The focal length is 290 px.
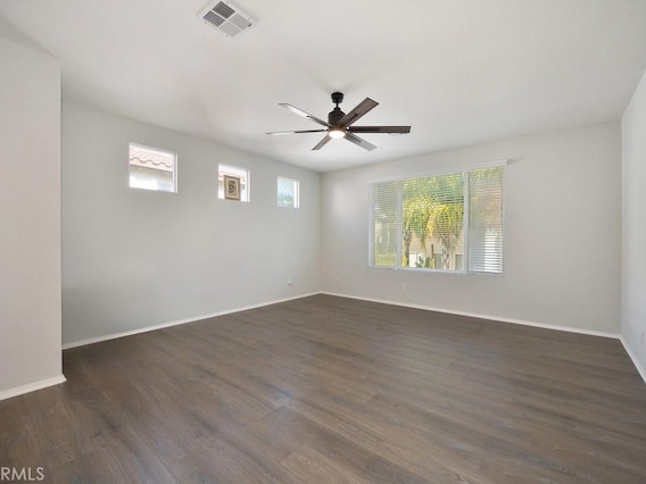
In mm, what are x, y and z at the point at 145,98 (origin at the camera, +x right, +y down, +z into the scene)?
(-1977, -1609, 3332)

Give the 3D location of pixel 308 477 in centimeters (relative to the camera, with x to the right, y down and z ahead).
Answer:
(-7, 125, 152)

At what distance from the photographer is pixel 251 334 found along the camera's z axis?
3856mm

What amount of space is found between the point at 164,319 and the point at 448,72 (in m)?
4.68

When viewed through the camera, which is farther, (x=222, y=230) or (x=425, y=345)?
(x=222, y=230)

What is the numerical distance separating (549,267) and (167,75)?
5221mm

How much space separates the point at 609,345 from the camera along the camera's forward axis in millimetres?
3193

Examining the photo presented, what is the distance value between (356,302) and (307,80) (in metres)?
4.14

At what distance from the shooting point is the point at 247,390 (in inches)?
96.3

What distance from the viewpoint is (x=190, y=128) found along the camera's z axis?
4.21 meters

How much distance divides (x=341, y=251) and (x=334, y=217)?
80cm

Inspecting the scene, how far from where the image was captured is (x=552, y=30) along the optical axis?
202 cm

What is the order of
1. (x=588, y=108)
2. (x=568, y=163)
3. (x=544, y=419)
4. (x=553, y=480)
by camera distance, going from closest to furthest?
(x=553, y=480)
(x=544, y=419)
(x=588, y=108)
(x=568, y=163)

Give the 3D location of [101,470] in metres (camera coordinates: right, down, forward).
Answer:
(-1.19, 1.24, 1.63)

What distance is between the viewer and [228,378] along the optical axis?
2648 mm

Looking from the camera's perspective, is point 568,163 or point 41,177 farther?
point 568,163

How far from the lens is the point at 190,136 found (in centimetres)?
452

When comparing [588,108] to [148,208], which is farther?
[148,208]

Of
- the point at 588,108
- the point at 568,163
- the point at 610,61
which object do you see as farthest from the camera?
the point at 568,163

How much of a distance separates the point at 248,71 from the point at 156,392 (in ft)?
9.58

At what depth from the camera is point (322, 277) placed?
6820 mm

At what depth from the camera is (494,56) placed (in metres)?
2.35

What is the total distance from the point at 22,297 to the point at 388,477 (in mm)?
3075
